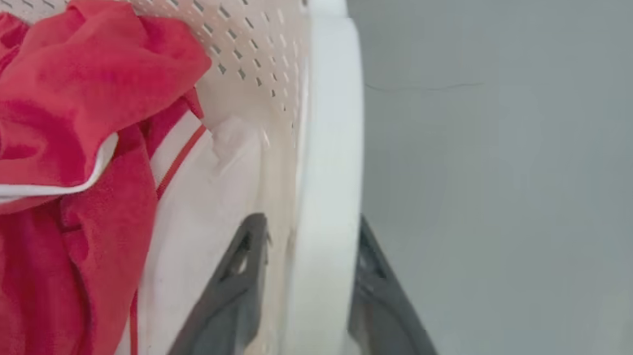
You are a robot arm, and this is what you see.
The point at x=585, y=45 is how far from the camera? Report lengths in cm.
Answer:
22.9 cm.
I want to know how far the point at x=82, y=64 is from the camera. Report lengths in cm.
Answer:
13.8 cm.
how much farther is the point at x=587, y=239 compared to the point at x=175, y=216
Report lengths in cm.
Answer:
5.4 cm.
Would you say the point at x=190, y=206 is behind the point at x=433, y=172, depth-wise, from the camera's view? Write 1 for yes and 0 for no.
Answer:
0
How far is the point at x=82, y=64 away from the point at x=190, y=206? Report lengths in cm.
Answer:
7.0 cm.
How far away does the point at x=538, y=282 sit from the point where this was shot? Report lengths in cm.
Answer:
22.3 cm.
Estimate the real-world distance between the point at x=433, y=172 and the point at x=175, y=216. Report lengths in cm.
Answer:
13.9 cm.
